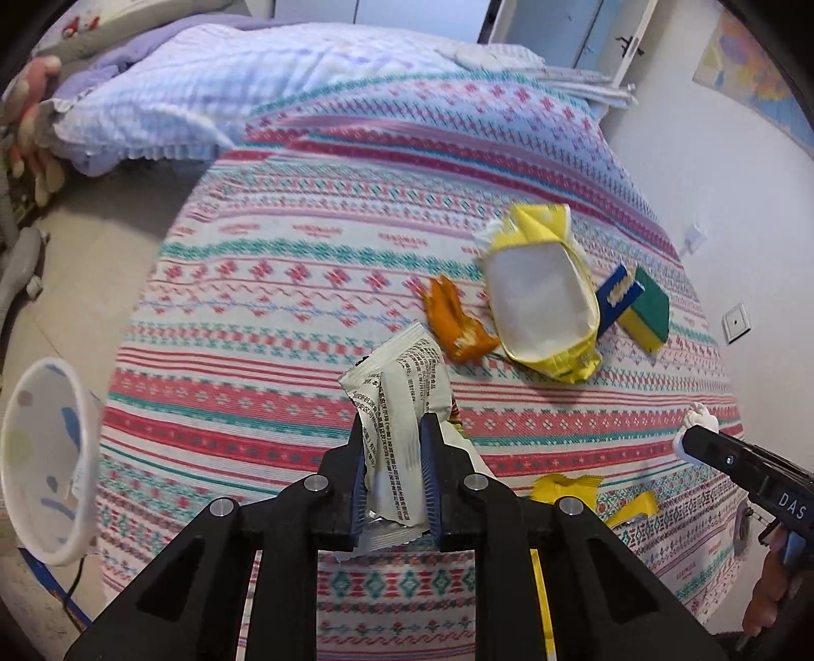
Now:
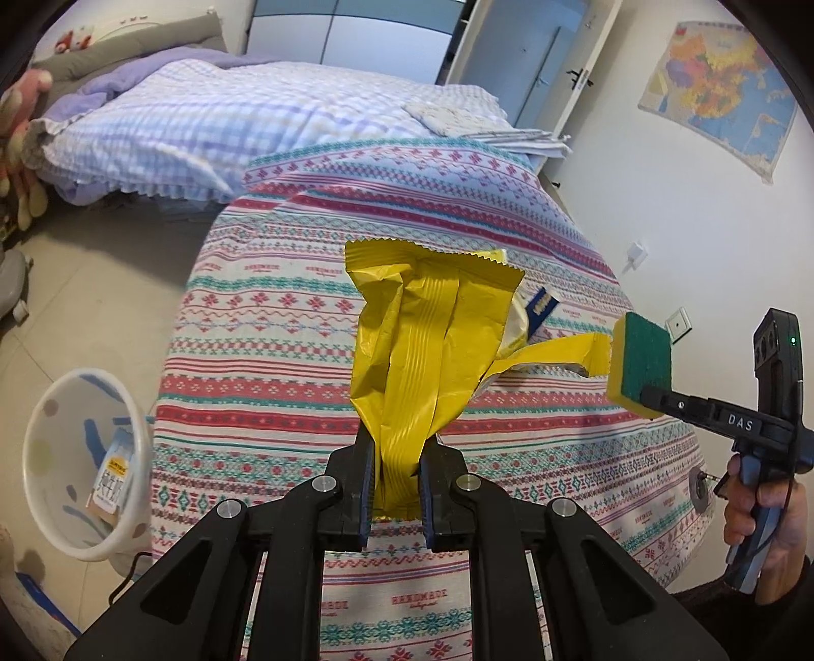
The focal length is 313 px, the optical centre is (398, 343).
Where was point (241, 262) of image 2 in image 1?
[217, 222]
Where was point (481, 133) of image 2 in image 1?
[528, 70]
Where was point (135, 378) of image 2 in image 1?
hidden
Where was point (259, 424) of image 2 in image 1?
[201, 445]
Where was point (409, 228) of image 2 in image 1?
[438, 178]
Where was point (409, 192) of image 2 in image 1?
[438, 133]
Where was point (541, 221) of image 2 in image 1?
[603, 182]
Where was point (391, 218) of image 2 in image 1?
[416, 166]
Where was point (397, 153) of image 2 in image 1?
[422, 87]
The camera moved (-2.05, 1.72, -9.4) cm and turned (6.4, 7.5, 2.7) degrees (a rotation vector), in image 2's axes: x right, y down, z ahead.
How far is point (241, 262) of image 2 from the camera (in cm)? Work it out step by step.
In image 1: (217, 222)
Lens distortion: too large to triangulate
Estimated depth ≈ 31.7 cm
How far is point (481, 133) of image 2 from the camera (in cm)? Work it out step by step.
In image 1: (528, 70)
Lens distortion: too large to triangulate
Estimated depth ≈ 37.7 cm
